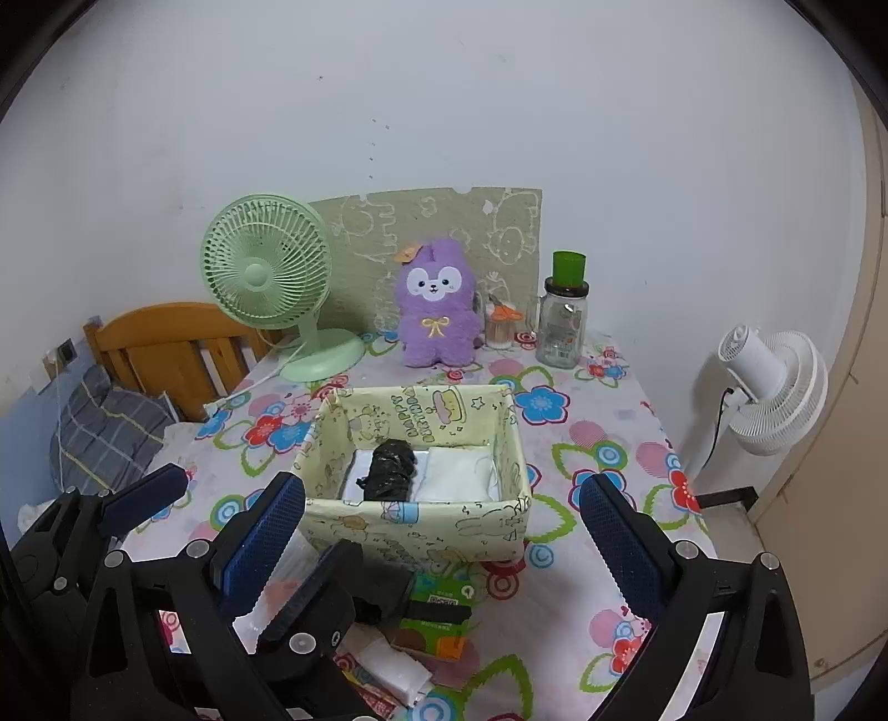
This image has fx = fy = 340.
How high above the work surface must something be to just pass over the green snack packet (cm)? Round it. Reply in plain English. It reaches 3 centimeters.
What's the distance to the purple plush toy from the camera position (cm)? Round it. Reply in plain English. Around 54 centimeters.
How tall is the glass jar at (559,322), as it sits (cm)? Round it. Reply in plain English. It stands 13 centimeters high.
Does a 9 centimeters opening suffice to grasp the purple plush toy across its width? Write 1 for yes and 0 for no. 0
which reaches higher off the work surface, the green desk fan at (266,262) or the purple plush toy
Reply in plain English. The green desk fan is taller.
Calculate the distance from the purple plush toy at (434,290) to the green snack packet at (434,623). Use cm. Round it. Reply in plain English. It's about 47 centimeters.
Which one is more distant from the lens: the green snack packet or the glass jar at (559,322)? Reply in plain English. The glass jar is the farther one.
